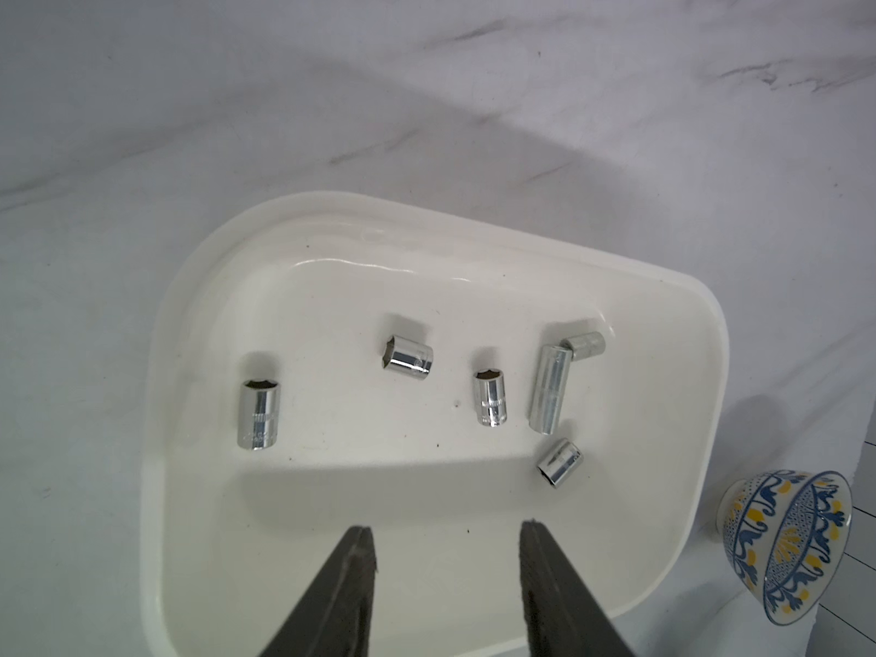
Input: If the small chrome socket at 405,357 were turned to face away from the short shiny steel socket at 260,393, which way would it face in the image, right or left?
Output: right
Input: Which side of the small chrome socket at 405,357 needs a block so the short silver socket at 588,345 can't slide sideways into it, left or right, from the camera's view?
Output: right
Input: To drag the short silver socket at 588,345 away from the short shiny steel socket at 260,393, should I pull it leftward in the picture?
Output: no
